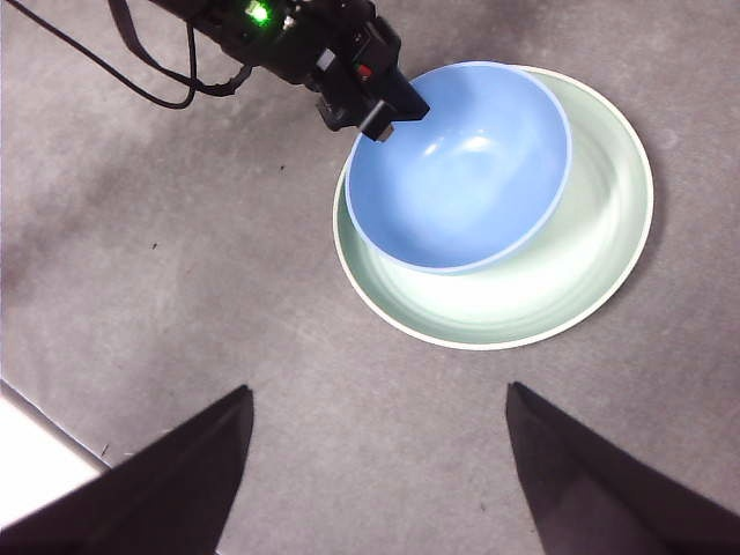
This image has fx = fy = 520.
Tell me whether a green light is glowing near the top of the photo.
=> Yes, a green light is glowing near the top of the photo.
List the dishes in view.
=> A blue bowl and a pale green plate are in view.
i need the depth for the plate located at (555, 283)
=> 32.4 cm
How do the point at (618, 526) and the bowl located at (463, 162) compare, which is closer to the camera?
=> the point at (618, 526)
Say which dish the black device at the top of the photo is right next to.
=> The black device is right next to the rim of the blue bowl.
